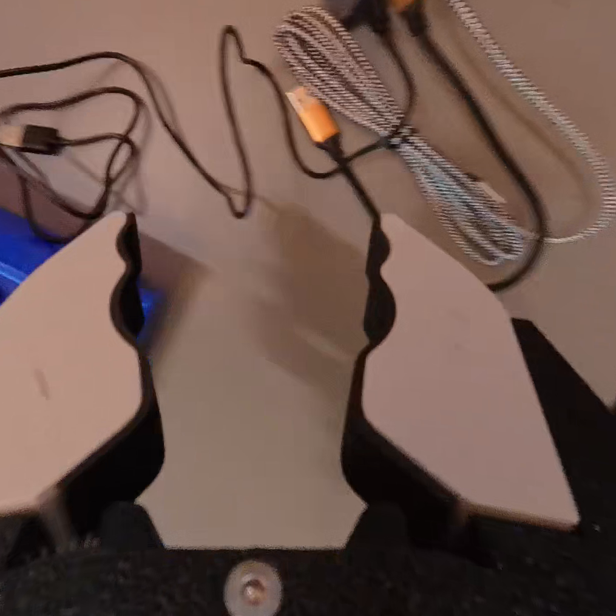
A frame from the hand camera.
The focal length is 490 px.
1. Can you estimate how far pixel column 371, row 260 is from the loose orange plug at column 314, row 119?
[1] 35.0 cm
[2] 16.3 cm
2
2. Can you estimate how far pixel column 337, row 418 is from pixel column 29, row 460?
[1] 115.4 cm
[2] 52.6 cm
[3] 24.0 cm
3
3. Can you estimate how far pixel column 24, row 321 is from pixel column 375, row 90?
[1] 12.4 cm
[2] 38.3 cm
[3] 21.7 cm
3
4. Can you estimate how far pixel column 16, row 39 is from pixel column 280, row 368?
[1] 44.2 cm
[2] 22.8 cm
2
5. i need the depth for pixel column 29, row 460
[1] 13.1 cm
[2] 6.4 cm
2
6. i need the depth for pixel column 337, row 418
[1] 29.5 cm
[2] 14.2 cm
1
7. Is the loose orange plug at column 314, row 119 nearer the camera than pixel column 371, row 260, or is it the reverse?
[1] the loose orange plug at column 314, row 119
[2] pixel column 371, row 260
2
